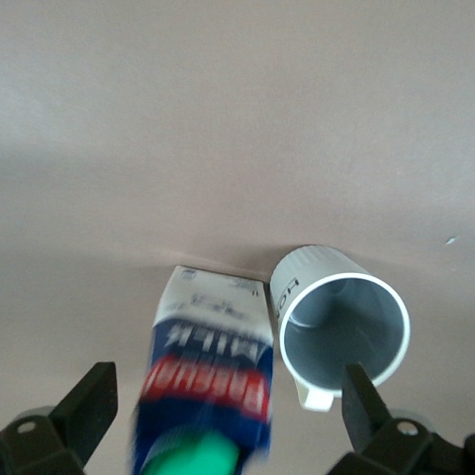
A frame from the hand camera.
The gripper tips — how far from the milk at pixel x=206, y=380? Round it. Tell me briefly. Estimated at 2 cm.
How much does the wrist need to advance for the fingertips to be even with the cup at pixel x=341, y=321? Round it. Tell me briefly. About 15 cm, forward only.
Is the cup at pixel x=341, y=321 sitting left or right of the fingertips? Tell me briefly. Right, that's it.
